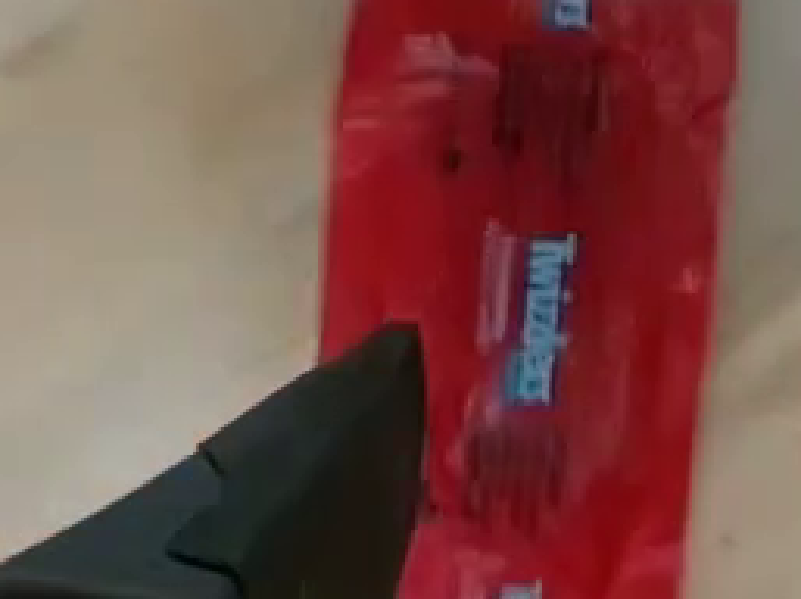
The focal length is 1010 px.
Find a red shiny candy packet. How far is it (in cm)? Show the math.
Position in the image: (531, 104)
Edge pixels: (326, 305), (708, 342)
Apparent span = sqrt((708 - 326)**2 + (342 - 305)**2) = 384 px
Actual span ~ 6.1 cm
Distance = focal length * actual span / apparent span = 1010 * 6.1 / 384 = 16.0 cm
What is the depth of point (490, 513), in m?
0.163
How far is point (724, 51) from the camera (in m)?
0.158
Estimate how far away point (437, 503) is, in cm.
16.2
